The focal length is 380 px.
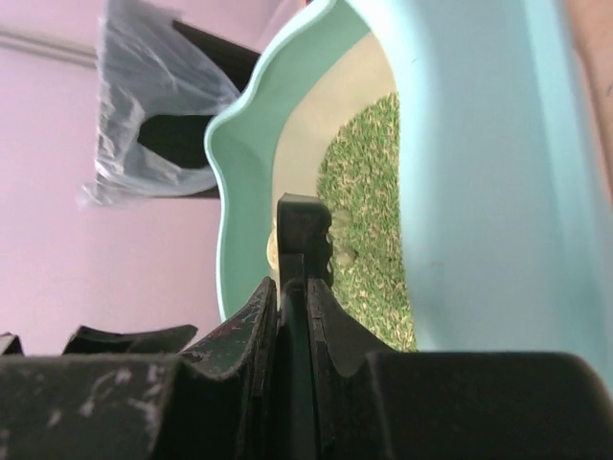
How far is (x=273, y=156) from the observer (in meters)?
0.434

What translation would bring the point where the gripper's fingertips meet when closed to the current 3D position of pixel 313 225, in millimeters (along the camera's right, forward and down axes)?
(7, 38, -24)

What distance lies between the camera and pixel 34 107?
28.08 inches

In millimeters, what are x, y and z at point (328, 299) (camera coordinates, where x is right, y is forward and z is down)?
(7, 117, 21)

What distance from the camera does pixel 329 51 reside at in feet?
0.973

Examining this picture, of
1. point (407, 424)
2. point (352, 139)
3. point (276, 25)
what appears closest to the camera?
point (407, 424)

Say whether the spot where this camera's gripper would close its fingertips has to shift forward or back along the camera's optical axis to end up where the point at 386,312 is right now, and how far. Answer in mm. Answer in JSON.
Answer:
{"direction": "forward", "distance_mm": 204}

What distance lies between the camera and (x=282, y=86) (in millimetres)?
341

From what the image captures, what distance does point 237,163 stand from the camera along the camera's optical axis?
396 millimetres

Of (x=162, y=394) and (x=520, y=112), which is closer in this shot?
(x=162, y=394)

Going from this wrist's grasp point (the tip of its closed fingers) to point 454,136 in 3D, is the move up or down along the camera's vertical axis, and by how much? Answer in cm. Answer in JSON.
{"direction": "up", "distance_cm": 5.9}

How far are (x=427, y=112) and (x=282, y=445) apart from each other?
0.426 ft

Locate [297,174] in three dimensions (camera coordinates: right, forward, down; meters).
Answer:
(-0.011, 0.448, -0.069)

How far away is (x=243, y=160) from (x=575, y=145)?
310 mm

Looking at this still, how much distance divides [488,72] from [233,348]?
15.7 cm

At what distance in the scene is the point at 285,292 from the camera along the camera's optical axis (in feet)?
0.503

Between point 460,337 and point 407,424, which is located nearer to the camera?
point 407,424

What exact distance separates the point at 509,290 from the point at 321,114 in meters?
0.308

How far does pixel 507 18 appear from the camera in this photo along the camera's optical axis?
0.564 feet

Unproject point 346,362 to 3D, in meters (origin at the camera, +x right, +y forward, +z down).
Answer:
(0.007, 0.070, 0.024)

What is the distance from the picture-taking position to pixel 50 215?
70.3cm

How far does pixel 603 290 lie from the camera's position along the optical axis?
0.476 feet

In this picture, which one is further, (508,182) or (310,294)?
(508,182)

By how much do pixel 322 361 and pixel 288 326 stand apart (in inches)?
1.98

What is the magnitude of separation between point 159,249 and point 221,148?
0.486m

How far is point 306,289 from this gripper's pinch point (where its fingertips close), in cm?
0.5

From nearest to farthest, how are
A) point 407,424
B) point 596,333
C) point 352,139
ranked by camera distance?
point 407,424 → point 596,333 → point 352,139
